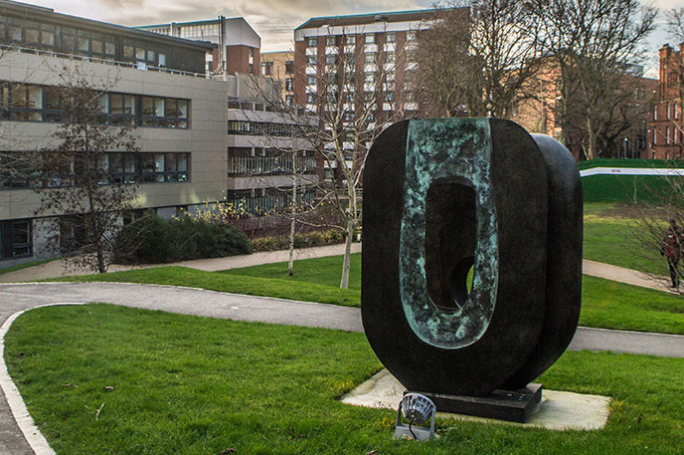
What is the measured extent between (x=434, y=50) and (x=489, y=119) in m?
39.7

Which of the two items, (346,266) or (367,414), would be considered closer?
(367,414)

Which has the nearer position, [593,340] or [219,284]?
[593,340]

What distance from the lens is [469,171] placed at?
25.0ft

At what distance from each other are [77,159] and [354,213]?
11495 mm

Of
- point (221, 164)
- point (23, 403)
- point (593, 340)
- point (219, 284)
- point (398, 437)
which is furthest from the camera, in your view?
point (221, 164)

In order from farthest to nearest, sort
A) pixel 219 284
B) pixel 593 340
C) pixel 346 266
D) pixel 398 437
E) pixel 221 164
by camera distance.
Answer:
pixel 221 164 → pixel 346 266 → pixel 219 284 → pixel 593 340 → pixel 398 437

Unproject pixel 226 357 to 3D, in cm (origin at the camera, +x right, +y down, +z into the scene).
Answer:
(-163, 183, 1044)

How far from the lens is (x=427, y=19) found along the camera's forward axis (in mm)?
55620

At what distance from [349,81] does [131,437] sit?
70.7ft

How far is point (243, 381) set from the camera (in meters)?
8.87

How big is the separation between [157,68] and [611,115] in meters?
36.7

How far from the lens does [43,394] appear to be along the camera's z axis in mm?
8381

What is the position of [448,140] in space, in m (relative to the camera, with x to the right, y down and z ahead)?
(1.11, -0.89, 7.74)

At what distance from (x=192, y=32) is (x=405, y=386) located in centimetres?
7085

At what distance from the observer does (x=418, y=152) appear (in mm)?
7860

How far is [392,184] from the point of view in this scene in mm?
7993

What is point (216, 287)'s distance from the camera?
1907cm

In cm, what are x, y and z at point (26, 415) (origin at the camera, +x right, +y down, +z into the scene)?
(-333, 198, 777)

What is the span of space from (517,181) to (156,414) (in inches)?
170

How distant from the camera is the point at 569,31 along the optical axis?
166 feet

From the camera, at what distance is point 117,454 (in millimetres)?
6551

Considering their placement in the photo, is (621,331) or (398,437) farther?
(621,331)
